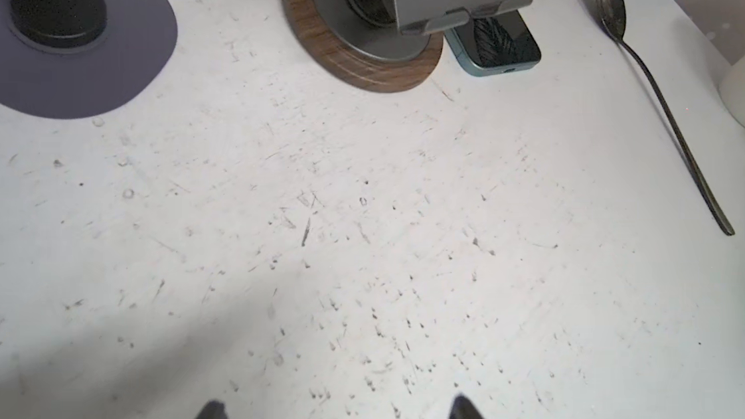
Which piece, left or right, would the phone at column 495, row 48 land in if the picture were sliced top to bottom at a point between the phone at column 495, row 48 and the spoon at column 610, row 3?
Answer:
Left
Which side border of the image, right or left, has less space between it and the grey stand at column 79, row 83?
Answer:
Left
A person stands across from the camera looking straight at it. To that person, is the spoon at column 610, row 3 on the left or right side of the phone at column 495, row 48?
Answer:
Left
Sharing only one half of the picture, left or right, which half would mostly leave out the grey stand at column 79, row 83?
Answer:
Right
